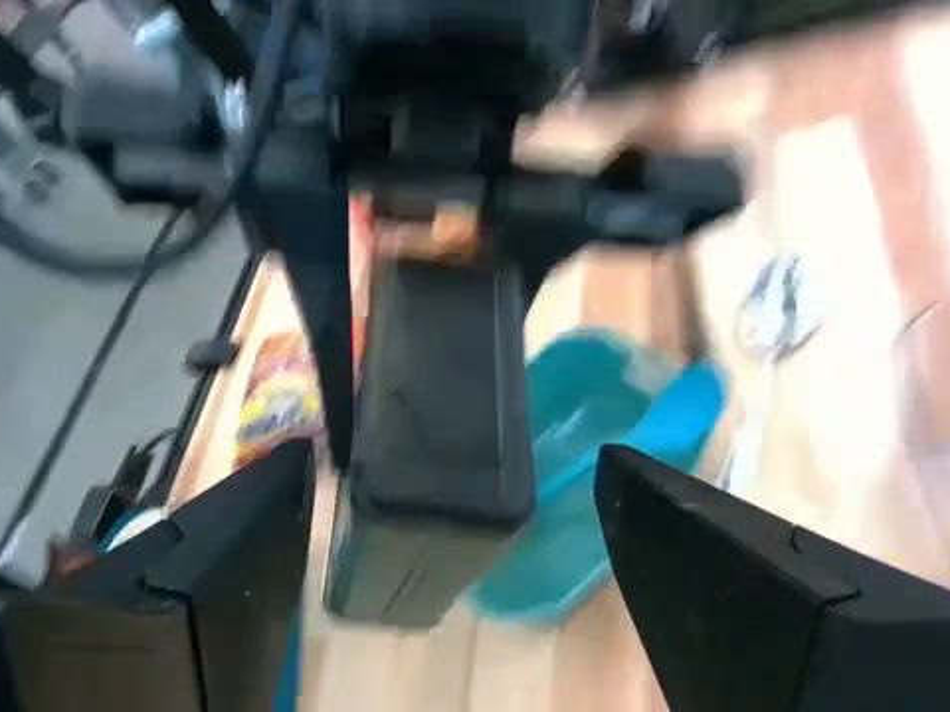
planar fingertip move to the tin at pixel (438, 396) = left by 0.1 inches; up by 0.4 inches
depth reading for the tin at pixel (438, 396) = 4.4 inches
